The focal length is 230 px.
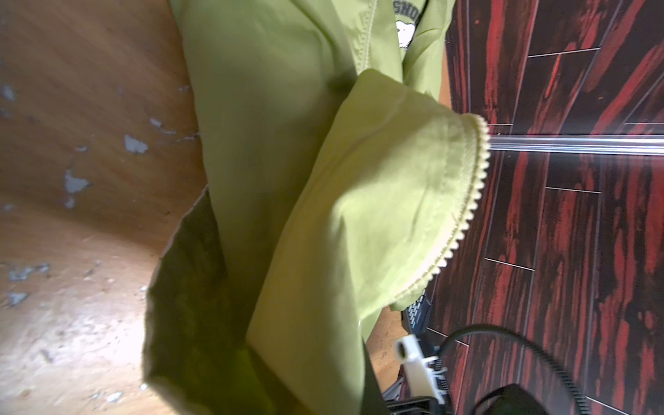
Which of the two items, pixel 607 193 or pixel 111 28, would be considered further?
pixel 607 193

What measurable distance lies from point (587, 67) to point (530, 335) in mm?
571

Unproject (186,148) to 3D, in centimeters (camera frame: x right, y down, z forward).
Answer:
(-8.3, -3.1, 12.3)

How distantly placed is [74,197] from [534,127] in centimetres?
90.0

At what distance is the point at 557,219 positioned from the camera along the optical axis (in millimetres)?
622

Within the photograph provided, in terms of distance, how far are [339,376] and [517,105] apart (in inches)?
31.00

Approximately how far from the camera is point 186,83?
0.387 feet

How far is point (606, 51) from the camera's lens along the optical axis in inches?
17.33

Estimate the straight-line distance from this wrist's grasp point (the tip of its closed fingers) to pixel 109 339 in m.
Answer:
0.11

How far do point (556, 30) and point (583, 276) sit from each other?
51.5 cm

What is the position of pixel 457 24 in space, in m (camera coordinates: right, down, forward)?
(0.240, -0.369, 0.491)

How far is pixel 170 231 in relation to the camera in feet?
0.40

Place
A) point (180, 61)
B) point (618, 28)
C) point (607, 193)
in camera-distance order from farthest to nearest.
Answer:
point (607, 193) → point (618, 28) → point (180, 61)

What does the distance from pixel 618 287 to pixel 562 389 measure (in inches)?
9.96

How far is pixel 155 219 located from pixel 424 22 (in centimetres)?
31.2

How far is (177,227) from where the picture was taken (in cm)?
12.3

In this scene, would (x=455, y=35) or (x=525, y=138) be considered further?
(x=525, y=138)

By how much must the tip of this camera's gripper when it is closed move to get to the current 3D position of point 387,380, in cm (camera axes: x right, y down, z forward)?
(10.6, 31.8, 45.0)

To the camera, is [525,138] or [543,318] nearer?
[543,318]

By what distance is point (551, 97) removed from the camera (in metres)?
0.56

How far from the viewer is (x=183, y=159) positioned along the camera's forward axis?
12.2cm

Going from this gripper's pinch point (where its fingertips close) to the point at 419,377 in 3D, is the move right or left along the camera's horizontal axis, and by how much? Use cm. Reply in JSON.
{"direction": "right", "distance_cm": 10.4}

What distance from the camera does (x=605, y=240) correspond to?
56.6 cm

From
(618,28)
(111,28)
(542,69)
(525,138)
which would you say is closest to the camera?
(111,28)

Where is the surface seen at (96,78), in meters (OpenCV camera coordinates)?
(-0.099, -0.050, 0.093)

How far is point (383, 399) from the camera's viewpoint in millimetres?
62

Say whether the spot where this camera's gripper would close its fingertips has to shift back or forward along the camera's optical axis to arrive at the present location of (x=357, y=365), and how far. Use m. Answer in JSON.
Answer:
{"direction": "back", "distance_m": 0.023}
